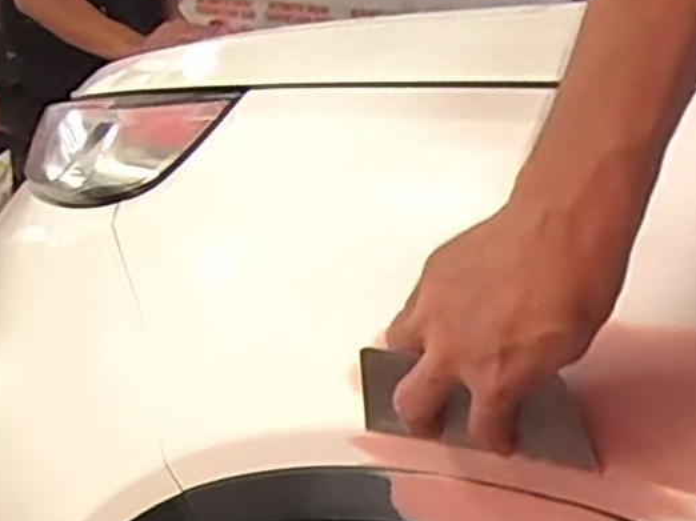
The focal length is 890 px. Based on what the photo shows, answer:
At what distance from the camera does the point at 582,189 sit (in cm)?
42.2

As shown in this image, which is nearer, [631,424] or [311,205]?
[631,424]

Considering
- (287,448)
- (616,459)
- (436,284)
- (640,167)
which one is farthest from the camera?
(287,448)

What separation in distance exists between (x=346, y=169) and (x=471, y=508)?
0.849ft

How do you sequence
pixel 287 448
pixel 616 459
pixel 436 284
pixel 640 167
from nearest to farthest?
pixel 640 167
pixel 436 284
pixel 616 459
pixel 287 448

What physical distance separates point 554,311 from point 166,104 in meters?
0.466

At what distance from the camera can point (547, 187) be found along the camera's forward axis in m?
0.432

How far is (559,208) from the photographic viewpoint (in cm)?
42.7

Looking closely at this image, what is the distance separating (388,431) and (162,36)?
89.8 centimetres

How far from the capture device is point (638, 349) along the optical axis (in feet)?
1.746

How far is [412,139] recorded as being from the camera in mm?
658

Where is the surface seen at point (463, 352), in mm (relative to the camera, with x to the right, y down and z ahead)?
(58, 47, 456)

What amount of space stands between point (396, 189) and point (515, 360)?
238mm

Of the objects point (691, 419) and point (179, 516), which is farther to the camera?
point (179, 516)

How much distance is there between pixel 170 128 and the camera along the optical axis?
796mm

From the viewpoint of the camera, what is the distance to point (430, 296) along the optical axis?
471 millimetres

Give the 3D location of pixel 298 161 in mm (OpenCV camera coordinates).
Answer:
(-38, -74, 679)

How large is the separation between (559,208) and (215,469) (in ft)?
1.109

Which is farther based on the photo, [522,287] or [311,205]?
[311,205]

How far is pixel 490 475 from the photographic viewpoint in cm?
55.2

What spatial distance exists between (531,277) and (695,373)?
15.5 centimetres

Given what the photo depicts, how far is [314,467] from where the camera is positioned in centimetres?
60.5

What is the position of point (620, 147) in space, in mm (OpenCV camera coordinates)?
(119, -49, 409)
